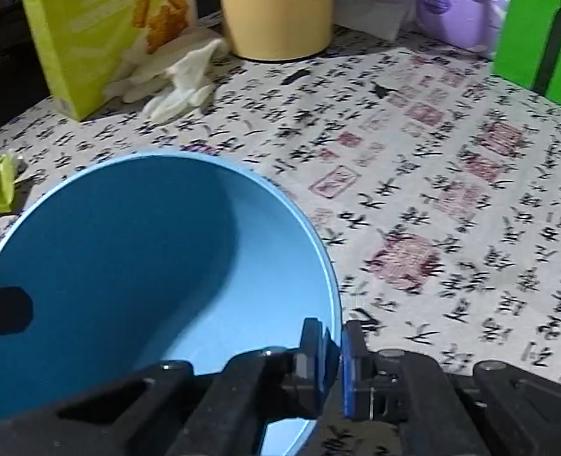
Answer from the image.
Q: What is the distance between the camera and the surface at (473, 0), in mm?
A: It's roughly 525 millimeters from the lens.
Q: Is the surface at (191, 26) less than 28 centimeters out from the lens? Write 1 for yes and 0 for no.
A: 0
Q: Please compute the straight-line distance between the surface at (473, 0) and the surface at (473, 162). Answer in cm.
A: They're about 26.4 centimeters apart.
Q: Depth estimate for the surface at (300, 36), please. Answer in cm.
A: Around 54.3 centimeters.
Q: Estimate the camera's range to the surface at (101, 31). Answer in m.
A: It's roughly 0.462 meters from the lens.
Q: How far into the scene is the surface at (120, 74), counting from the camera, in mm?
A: The camera is 510 millimeters from the surface at (120, 74).
